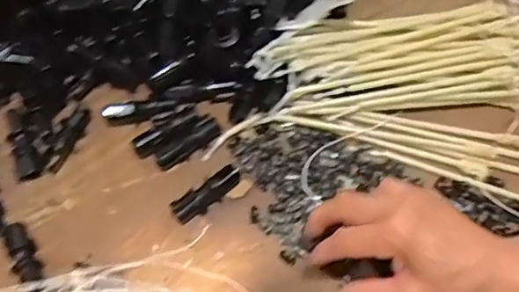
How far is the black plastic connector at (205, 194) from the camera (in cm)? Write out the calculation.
Opposite edges: (174, 215), (239, 170)
Physical span: about 7.0 cm
Apparent span = sqrt((239 - 174)^2 + (215 - 170)^2) = 79 px
Focal length: about 520 px
Distance from the camera = focal length * physical span / apparent span = 520 * 7.0 / 79 = 46.1 cm
